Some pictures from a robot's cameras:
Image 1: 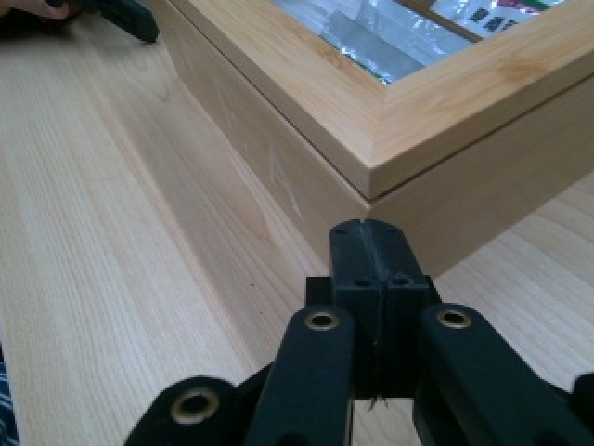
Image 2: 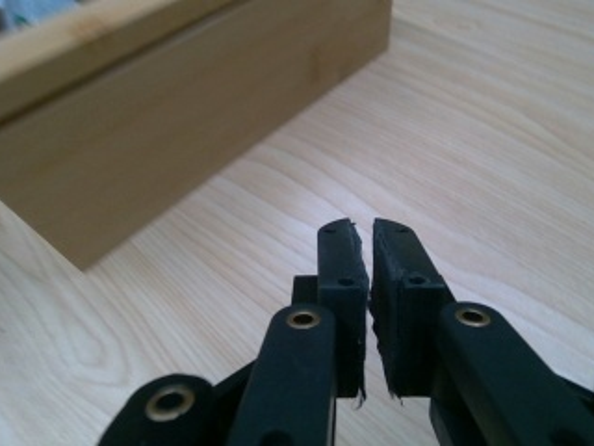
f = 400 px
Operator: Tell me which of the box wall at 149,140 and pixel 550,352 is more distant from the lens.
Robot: box wall at 149,140
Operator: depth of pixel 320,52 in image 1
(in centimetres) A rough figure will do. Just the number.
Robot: 13
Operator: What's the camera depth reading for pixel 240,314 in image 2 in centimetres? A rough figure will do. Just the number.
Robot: 17
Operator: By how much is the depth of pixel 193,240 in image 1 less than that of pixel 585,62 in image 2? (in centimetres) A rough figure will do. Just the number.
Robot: 4
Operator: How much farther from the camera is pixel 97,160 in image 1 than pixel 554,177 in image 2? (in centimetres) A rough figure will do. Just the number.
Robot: 6
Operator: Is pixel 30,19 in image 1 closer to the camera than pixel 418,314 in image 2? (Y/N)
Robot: N
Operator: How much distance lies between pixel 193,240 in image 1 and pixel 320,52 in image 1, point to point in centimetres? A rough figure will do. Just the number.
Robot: 11
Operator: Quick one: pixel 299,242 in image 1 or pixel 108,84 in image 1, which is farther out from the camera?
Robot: pixel 108,84 in image 1
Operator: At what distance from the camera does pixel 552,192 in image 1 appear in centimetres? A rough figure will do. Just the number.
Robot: 18
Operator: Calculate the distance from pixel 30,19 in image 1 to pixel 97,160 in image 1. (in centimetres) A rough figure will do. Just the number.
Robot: 23
